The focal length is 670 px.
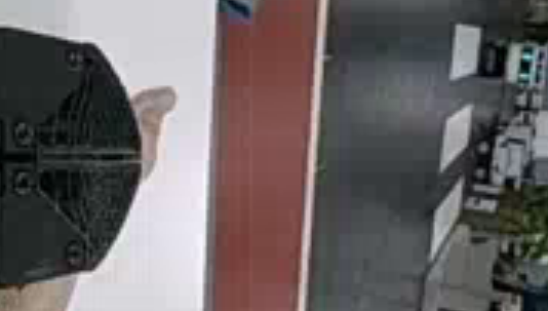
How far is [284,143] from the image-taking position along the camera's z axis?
2807 mm

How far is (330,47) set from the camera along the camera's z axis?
3.19 meters

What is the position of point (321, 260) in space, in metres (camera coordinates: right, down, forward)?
(0.258, 0.549, 3.496)

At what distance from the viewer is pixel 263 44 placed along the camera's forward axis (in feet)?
8.17

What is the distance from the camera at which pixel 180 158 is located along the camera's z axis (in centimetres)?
43.4

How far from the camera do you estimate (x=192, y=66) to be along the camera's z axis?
0.43 meters

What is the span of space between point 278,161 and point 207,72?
2.32m

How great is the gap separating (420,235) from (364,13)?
2.96 meters

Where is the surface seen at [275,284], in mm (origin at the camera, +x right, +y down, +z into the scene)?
(15, 565, 2941)

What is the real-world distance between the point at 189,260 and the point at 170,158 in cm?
7.8

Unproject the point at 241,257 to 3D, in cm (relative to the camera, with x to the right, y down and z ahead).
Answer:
(-11.5, 38.9, 259.1)

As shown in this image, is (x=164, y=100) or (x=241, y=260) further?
(x=241, y=260)

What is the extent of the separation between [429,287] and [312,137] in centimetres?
402.9

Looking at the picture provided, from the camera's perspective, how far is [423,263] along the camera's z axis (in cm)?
628.3

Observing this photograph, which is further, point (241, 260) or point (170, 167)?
point (241, 260)

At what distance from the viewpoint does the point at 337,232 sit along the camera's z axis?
365.0 centimetres

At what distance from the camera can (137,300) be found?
1.371 feet

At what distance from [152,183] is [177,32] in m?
0.09

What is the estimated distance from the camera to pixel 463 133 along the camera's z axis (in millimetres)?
7609

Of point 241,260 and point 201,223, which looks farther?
point 241,260

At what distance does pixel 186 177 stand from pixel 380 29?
142.69 inches
